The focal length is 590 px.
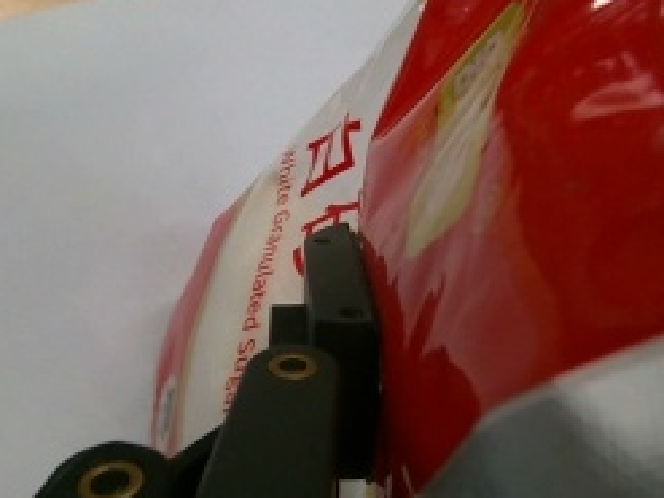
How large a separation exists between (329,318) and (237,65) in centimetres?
22.4

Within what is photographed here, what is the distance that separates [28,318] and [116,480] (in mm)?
161

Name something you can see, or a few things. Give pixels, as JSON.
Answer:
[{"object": "bag", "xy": [600, 187]}]

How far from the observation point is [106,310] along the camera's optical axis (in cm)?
20.8

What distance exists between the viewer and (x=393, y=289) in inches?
3.49

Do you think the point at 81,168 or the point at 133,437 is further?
the point at 81,168

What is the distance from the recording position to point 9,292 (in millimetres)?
198

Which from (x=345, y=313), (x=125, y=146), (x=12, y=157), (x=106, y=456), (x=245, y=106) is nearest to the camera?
(x=106, y=456)

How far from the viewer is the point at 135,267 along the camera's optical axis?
22.0 centimetres

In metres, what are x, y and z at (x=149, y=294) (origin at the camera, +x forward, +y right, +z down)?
(0.217, -0.069, 0.017)

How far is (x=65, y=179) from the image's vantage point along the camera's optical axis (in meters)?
0.22

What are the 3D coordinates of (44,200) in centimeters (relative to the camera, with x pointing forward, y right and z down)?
(21.7, -11.0, -1.8)

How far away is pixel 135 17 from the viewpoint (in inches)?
10.68

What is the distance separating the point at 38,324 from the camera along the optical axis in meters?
0.20

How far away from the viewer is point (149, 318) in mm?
213

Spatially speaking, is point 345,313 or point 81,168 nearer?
point 345,313

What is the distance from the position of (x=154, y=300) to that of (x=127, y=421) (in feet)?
0.15

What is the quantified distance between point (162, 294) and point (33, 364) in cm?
5.1
